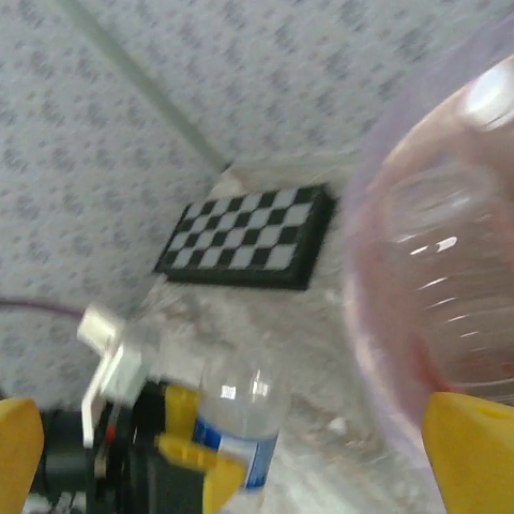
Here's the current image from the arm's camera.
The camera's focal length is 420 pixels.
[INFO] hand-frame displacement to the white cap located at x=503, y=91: right 147 millimetres, up 58 millimetres, forward 168 millimetres
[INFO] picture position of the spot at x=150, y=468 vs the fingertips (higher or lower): lower
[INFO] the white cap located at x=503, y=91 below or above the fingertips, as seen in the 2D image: above
